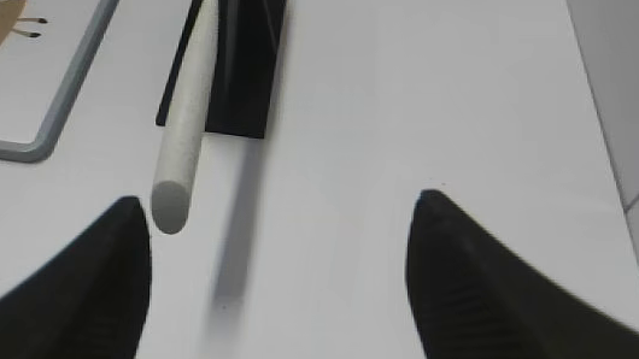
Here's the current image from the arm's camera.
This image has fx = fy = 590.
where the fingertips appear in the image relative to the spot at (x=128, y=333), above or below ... above
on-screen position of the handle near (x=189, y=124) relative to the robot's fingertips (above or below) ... above
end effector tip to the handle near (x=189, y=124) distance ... 16.9cm
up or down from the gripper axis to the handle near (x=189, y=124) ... down
